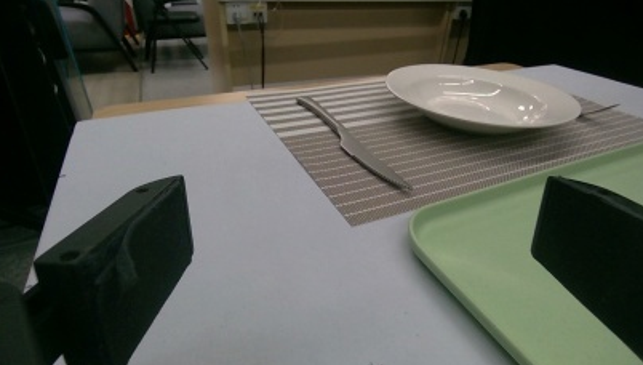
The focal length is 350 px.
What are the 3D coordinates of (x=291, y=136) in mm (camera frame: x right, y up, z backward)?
(-30, 47, -361)

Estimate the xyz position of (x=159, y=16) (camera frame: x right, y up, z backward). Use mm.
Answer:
(-1373, 1401, -2931)

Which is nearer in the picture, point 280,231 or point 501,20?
point 280,231

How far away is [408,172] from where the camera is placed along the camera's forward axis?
1.014 ft

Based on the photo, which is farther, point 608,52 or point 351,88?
point 608,52

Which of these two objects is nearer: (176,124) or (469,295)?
(469,295)

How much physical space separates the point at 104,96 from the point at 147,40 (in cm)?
95.0

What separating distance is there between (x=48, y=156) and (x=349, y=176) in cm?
125.8

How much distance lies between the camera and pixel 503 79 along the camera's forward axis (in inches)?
18.26

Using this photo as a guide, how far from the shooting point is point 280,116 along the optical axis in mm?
406

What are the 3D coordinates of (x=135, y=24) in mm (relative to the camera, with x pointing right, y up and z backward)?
(-1830, 1549, -3406)

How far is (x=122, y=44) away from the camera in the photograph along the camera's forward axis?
287.3cm

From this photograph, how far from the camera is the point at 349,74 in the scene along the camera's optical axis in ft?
5.965

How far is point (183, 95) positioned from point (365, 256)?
100.72 inches

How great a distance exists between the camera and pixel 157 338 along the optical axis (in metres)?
0.170

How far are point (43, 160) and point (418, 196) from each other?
129.7 centimetres

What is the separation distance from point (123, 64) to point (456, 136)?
11.402 ft

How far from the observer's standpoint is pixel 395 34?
1.819 m

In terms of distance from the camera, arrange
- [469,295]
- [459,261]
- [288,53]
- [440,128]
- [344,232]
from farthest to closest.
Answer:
[288,53], [440,128], [344,232], [459,261], [469,295]

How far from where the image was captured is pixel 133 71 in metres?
2.949

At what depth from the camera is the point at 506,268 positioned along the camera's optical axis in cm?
21.2

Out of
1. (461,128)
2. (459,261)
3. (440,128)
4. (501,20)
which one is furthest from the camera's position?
(501,20)

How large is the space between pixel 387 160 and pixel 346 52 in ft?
5.112
